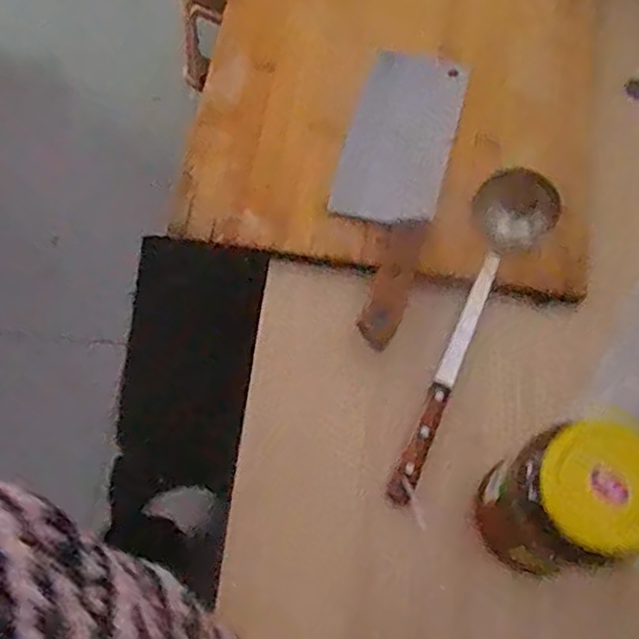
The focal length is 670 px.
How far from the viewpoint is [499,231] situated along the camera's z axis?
22.07 inches

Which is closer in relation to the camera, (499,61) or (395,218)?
(395,218)

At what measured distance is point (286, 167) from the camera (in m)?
0.610

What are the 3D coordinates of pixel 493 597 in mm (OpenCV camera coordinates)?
(130, 207, 492)

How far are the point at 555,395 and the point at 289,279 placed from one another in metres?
0.241

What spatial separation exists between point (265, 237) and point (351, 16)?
10.29 inches

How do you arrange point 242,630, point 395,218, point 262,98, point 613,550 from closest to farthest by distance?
point 613,550 → point 242,630 → point 395,218 → point 262,98

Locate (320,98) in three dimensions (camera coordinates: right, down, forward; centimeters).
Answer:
(0.2, -20.7, 64.1)

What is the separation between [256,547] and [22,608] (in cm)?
37.0

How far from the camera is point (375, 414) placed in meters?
0.536

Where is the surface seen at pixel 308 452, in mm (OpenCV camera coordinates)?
(-8, 106, 534)

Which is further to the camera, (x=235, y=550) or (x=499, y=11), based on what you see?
(x=499, y=11)

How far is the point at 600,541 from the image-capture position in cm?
35.6

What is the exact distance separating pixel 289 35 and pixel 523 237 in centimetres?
30.3

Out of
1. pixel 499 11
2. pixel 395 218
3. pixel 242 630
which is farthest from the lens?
pixel 499 11

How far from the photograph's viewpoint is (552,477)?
371 mm

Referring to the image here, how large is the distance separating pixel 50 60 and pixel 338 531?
1.562 meters

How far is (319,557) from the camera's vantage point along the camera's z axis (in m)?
0.519

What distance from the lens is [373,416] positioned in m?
0.536

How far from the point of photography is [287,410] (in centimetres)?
54.0

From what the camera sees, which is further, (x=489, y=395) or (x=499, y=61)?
(x=499, y=61)

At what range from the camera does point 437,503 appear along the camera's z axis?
0.517m

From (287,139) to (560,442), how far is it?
37.6cm
